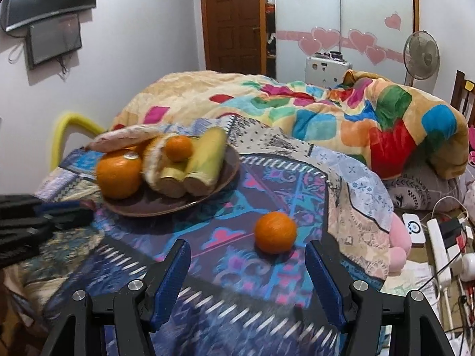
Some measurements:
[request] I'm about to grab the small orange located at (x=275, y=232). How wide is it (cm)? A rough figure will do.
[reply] Just about 4 cm.
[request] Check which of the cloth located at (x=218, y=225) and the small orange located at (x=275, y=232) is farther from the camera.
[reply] The cloth is the more distant one.
